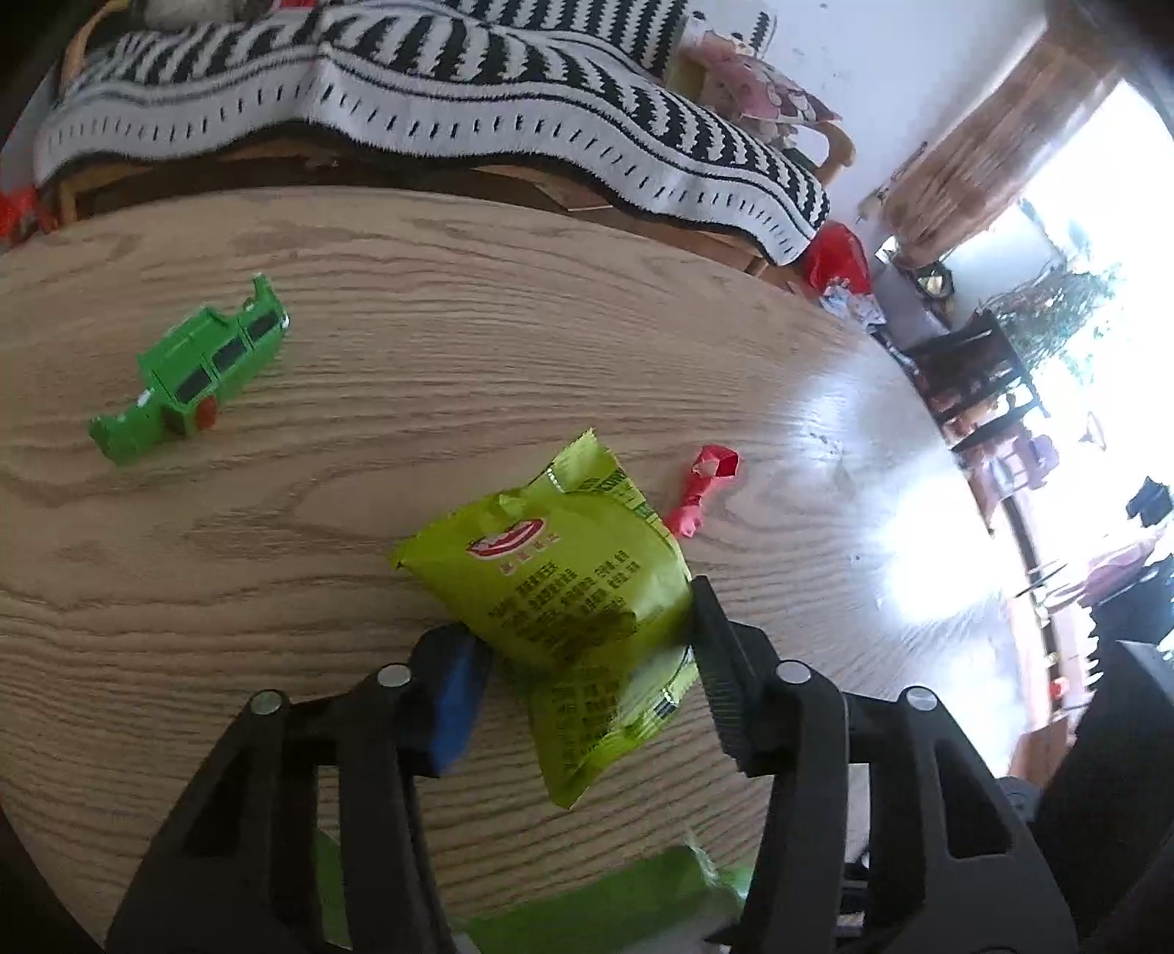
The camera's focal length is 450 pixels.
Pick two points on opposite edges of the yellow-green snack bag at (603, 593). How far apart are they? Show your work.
Physical span ≈ 4.8 cm
Edge pixels: (508, 659), (677, 544)
Span in the image = √((677 - 508)² + (659 - 544)²) = 204 px
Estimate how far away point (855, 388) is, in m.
0.341
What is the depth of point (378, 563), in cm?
12.1
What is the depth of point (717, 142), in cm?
64.9
